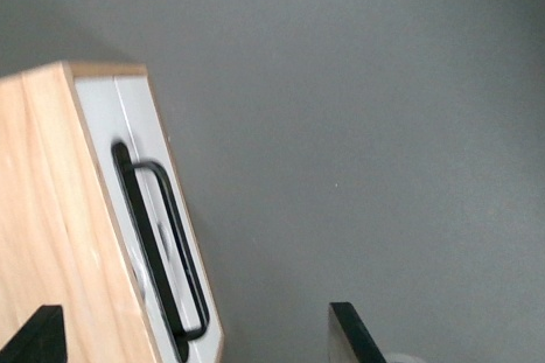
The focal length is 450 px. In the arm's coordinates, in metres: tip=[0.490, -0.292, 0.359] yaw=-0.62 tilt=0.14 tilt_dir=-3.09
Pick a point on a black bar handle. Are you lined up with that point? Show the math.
Black bar handle: pixel (159, 251)
Spot straight below the gripper: (251, 161)
Gap right in the picture ≈ -0.073 m
Gap up in the picture ≈ -0.054 m
Picture right, in the arm's axes = (cos(yaw), sin(yaw)) = (cos(-0.62), sin(-0.62)) = (0.814, -0.581)
Picture up, in the arm's axes = (-sin(yaw), cos(yaw)) = (0.581, 0.814)
Move = gap right · picture right + gap up · picture up = -0.073 · (0.814, -0.581) + (-0.054) · (0.581, 0.814) = (-0.091, -0.002) m
Goal = tip + move = (0.490, -0.292) + (-0.091, -0.002) = (0.399, -0.294) m
Length of the move = √((-0.091)² + (-0.002)²) = 0.091 m
Lined up (within 0.02 m)? 0.091 ≥ 0.02, so no
